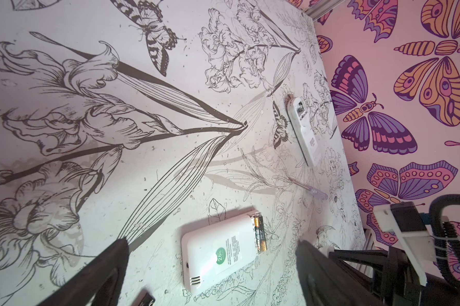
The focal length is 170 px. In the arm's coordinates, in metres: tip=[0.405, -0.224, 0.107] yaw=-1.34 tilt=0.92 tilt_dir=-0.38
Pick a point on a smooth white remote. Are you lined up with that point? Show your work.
Smooth white remote: pixel (220, 249)
Going straight down, the gripper lands at: (148, 228)
Error right in the picture ≈ 0.075 m
Error up in the picture ≈ -0.026 m
Picture right, in the arm's axes = (cos(yaw), sin(yaw)) = (cos(-1.34), sin(-1.34)) = (0.229, -0.973)
Picture up, in the arm's axes = (-sin(yaw), cos(yaw)) = (0.973, 0.229)
Move = error right · picture right + error up · picture up = 0.075 · (0.229, -0.973) + (-0.026) · (0.973, 0.229) = (-0.008, -0.079) m
New position = tip + move = (0.405, -0.224) + (-0.008, -0.079) = (0.397, -0.303) m
Length of the move = √((-0.008)² + (-0.079)²) = 0.079 m
Lined up (within 0.02 m)? 0.079 ≥ 0.02, so no
